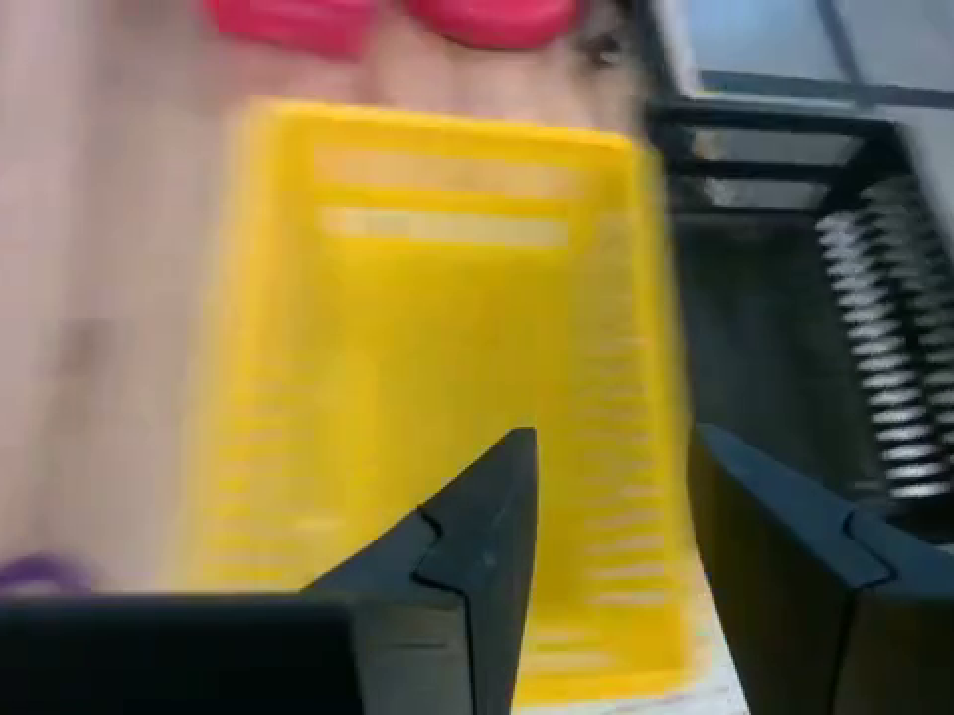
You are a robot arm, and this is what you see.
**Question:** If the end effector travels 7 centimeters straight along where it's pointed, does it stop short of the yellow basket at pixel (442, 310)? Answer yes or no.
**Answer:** yes

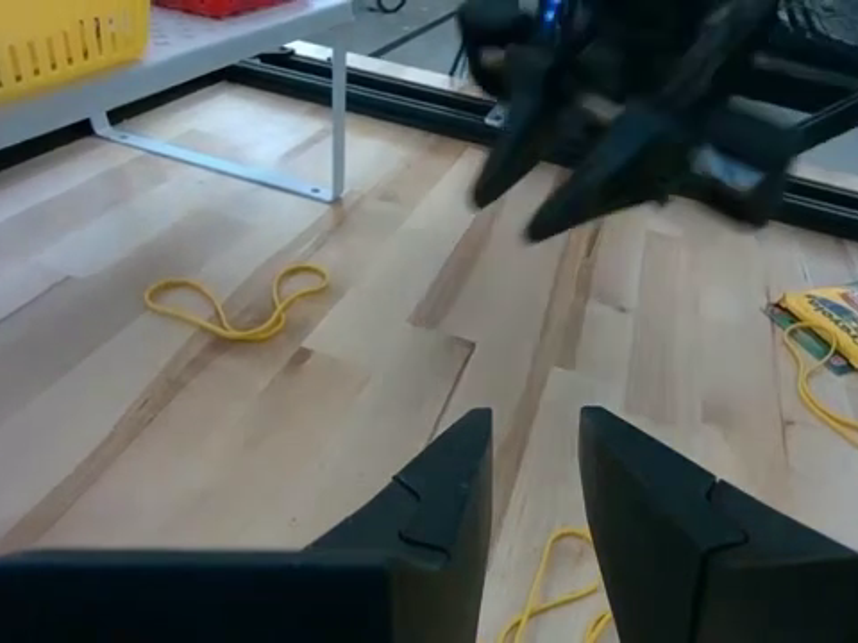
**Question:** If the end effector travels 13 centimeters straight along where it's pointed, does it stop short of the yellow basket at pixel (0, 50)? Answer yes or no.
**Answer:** no

